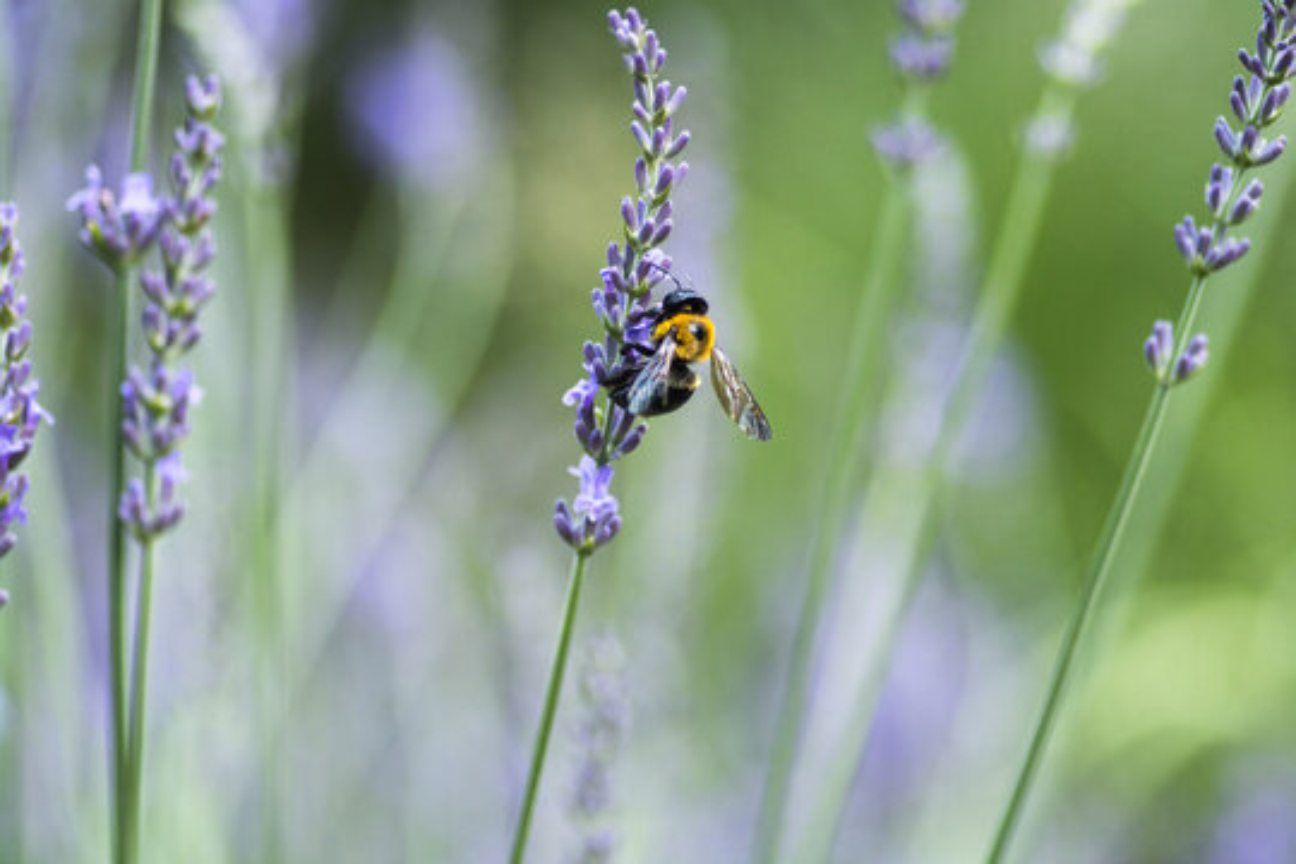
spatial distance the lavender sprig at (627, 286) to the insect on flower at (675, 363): 0.05 metres
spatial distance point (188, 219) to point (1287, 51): 0.15 metres
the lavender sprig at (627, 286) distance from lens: 0.27 metres
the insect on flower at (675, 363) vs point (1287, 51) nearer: point (1287, 51)
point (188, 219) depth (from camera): 0.26 metres
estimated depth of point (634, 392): 0.28 metres
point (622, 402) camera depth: 0.29 metres
